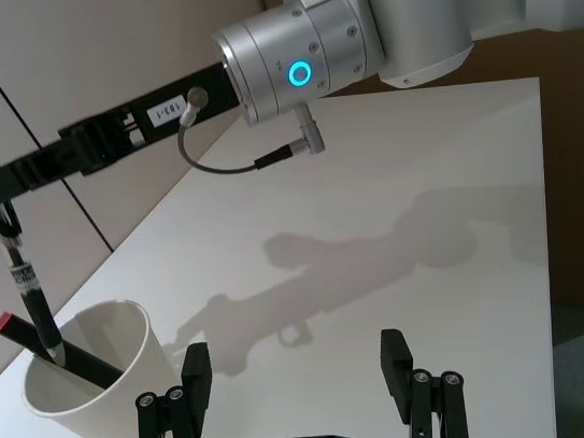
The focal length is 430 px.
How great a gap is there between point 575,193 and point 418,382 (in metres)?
0.791

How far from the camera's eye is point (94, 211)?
1.683 ft

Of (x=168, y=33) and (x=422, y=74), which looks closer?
(x=422, y=74)

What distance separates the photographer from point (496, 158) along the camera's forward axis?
503mm

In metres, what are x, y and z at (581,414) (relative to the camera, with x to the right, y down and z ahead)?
(0.549, 0.372, 0.831)

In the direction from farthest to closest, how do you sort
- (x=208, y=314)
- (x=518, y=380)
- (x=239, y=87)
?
(x=208, y=314) → (x=518, y=380) → (x=239, y=87)

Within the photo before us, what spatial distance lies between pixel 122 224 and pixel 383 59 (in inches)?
16.87

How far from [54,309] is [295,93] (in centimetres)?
40.3

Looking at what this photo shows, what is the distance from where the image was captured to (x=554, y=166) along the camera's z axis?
0.763 metres

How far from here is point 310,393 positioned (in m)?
0.329

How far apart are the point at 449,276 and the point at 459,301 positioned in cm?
3.0

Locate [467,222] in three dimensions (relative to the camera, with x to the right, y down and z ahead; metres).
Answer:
(0.176, 0.003, 0.434)

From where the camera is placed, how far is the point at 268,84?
222mm

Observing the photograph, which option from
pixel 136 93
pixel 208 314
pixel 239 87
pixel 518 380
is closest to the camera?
pixel 239 87

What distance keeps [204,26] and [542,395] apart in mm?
644

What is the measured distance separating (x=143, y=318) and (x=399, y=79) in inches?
8.70

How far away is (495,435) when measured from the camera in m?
0.276

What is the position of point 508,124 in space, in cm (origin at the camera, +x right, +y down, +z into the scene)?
(28.0, -12.3, 55.6)

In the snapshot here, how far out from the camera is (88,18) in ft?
1.588

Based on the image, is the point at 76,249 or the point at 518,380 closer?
the point at 518,380

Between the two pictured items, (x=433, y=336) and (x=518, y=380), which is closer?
(x=518, y=380)

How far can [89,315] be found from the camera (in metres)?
0.299

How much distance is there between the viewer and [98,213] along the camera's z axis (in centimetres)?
52.0
